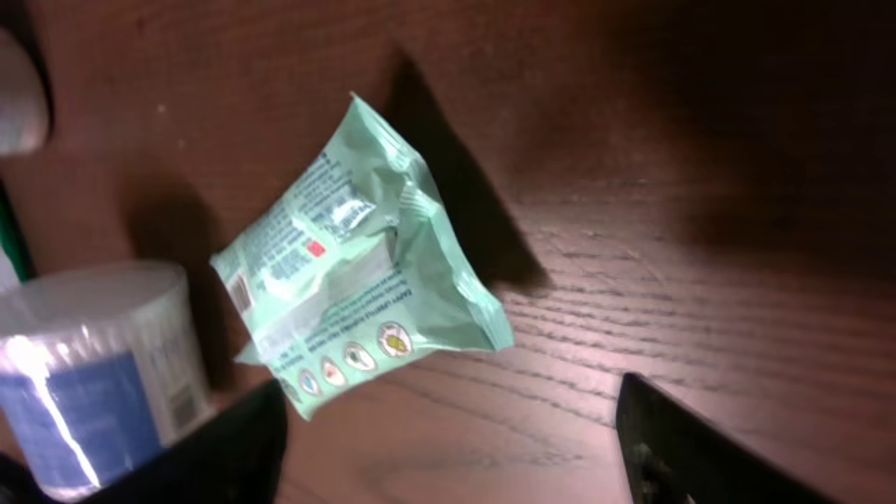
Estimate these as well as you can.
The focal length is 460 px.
Question: Is the green packet located at 359,294 positioned to the left or right of the gripper in this frame?
Answer: Left

Question: Report the distance the green packet located at 359,294 lies ahead of the fingertips along the gripper's heading.
Answer: 5 cm

